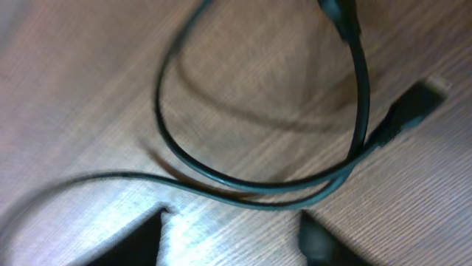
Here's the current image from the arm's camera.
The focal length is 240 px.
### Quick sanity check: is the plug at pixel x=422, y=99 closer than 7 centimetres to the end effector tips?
nope

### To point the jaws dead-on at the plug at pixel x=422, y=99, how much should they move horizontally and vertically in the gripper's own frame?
right by 11.0 centimetres and up by 3.1 centimetres

